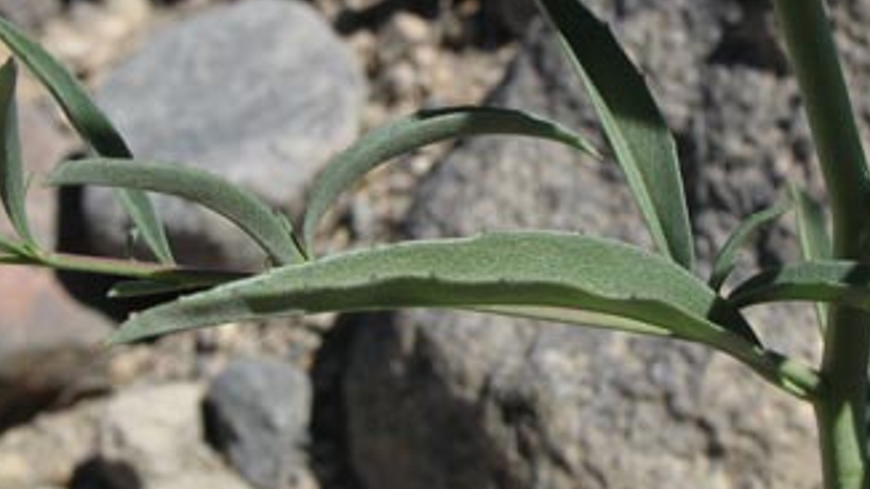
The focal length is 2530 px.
Prompt: Looking at this picture, how long is the lance-shaped leaf seen at (484,287)? I need it in mm. Leave out the unit.
Response: 71

Prompt: Tell me the distance from the viewpoint to the lance-shaped leaf seen at (484,287). I need it in mm. Leave out the unit.
Response: 270

